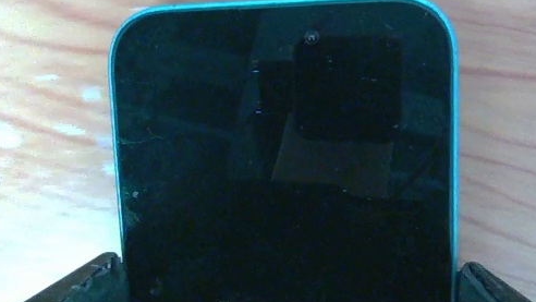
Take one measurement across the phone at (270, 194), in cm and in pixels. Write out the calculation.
Physical size ~ 7.0 cm
Opposite edges: (119, 194), (455, 194)
Size in the image = 455 - 119 = 336 px
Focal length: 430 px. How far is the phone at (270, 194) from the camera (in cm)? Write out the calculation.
Depth = focal length * physical size / size in the image = 430 * 7.0 / 336 = 9.0 cm
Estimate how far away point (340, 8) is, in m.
0.08
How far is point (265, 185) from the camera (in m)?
0.09
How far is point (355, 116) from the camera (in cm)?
8.5
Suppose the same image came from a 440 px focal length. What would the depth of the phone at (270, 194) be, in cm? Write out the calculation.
Depth = focal length * physical size / size in the image = 440 * 7.0 / 336 = 9.2 cm
